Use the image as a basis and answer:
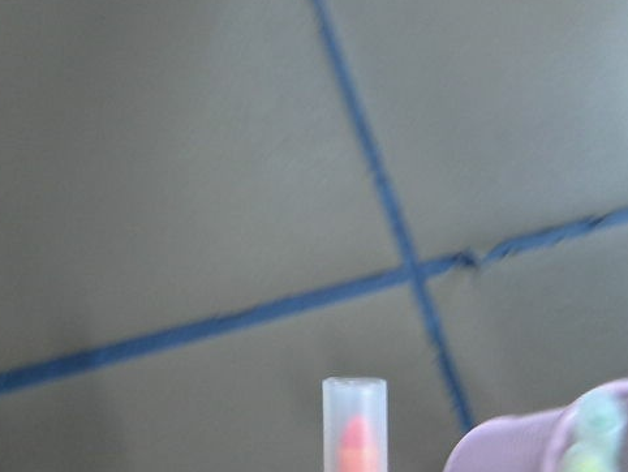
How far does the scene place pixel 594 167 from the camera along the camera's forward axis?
39.0 centimetres

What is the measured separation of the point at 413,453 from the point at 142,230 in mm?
178

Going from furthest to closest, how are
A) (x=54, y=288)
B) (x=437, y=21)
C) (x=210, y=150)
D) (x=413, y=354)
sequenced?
(x=437, y=21), (x=210, y=150), (x=413, y=354), (x=54, y=288)

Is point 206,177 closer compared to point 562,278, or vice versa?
point 206,177

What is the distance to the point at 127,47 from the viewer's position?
1.158 ft

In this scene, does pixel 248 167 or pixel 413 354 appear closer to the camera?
pixel 413 354

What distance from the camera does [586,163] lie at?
390mm

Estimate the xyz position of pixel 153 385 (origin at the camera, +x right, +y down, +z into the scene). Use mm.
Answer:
(-76, 71, 286)

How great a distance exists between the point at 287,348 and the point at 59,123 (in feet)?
0.56

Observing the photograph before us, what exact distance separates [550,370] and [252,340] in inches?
6.49

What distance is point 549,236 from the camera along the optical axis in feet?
1.19

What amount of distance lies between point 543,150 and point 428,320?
143mm

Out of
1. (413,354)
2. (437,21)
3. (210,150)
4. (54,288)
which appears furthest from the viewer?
(437,21)

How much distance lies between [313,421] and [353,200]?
0.410 feet

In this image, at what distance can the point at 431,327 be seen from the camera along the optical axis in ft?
1.07

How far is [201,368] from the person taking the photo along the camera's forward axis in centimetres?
29.4

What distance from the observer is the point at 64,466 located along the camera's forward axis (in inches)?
10.45

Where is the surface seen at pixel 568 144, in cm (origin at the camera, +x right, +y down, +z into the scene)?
(16.4, -5.9, 39.3)

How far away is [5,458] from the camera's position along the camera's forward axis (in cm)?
26.2

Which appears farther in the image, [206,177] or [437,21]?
[437,21]

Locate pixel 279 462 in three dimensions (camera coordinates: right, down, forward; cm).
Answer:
(-1.6, 10.7, 28.4)

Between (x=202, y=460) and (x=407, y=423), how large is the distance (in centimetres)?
10.3

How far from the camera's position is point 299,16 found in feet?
1.27
